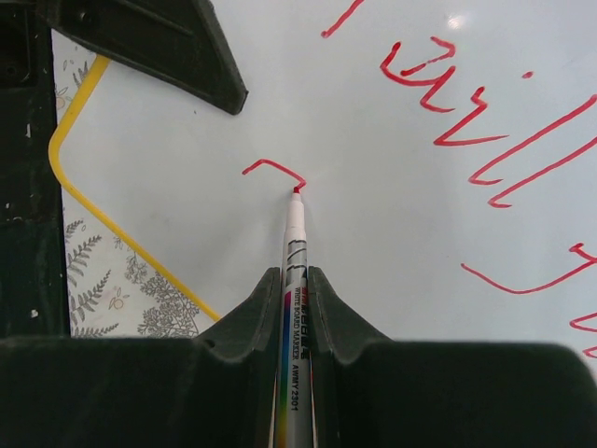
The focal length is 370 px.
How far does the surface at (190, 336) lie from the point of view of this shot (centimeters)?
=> 29.6 cm
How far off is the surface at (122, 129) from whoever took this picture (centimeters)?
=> 18.5 cm
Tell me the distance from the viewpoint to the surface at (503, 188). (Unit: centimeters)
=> 16.6 cm
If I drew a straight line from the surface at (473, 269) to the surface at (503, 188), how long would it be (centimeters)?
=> 4.4 cm
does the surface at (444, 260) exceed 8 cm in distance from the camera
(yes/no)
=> Yes
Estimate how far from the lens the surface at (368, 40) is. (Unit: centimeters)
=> 14.9 cm
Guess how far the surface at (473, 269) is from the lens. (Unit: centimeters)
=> 18.6 cm
